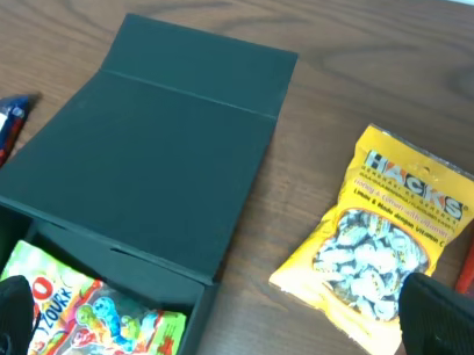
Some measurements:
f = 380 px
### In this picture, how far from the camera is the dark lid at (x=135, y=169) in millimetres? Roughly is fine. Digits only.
324

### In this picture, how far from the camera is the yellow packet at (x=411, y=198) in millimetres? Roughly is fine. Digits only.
312

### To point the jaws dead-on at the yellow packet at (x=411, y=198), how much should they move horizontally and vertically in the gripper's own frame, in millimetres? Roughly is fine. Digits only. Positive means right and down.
(+167, +83)

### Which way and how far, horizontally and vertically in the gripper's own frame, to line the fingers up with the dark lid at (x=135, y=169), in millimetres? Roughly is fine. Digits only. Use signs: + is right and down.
(-66, +66)

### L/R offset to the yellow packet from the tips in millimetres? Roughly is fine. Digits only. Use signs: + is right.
+167

